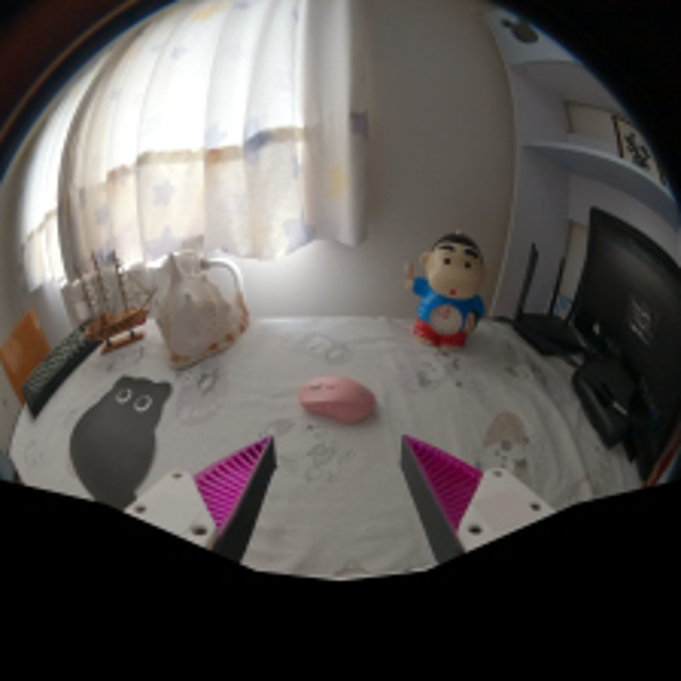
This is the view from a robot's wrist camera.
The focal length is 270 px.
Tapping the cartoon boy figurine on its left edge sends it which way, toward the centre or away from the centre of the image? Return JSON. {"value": "away from the centre"}
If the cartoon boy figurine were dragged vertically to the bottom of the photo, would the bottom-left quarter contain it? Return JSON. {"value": "no"}
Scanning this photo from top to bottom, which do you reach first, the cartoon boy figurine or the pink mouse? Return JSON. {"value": "the cartoon boy figurine"}
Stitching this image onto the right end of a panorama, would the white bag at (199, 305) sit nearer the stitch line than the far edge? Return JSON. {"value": "yes"}
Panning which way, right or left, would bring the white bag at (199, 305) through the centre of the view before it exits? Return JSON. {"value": "left"}
